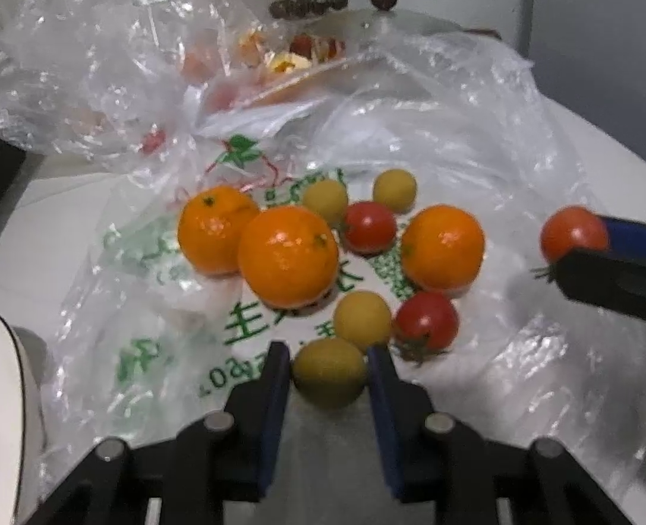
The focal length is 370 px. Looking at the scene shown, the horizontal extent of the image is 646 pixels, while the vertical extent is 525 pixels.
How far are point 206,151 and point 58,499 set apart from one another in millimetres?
195

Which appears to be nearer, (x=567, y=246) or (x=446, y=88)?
(x=567, y=246)

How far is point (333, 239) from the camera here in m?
0.16

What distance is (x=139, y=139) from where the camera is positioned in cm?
26.3

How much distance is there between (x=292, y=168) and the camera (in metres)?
0.21

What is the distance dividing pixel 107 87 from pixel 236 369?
0.817 ft

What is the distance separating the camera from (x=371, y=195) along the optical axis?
218 mm

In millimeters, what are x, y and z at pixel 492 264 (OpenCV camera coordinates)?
(88, 1, 174)

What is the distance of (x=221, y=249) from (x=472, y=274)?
114mm

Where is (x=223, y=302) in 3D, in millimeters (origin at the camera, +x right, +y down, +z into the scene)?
(-48, 20, 173)

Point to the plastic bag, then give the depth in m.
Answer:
(476, 130), 0.200 m

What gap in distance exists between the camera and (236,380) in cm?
14.5

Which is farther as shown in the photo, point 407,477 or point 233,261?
point 233,261

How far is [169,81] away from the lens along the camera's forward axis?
0.25m

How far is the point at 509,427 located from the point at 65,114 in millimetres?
393

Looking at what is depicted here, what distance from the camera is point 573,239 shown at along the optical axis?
0.10 m

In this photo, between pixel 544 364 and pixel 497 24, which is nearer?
pixel 544 364

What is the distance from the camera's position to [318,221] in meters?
0.16
